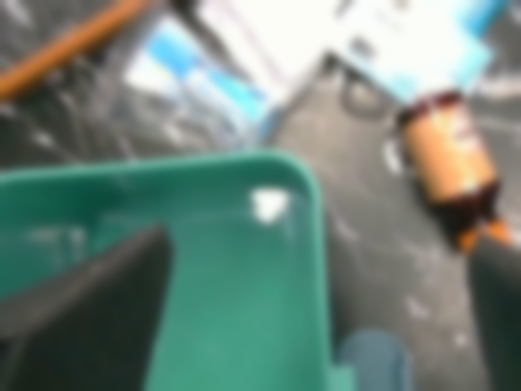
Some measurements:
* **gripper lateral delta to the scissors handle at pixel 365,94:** 29 mm right.
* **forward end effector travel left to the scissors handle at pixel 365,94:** 197 mm.
